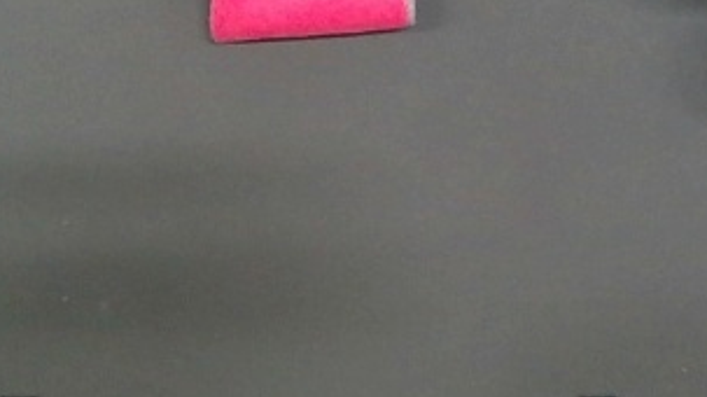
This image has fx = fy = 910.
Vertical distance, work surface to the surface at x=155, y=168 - 0.0 cm
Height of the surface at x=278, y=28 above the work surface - 1.8 cm
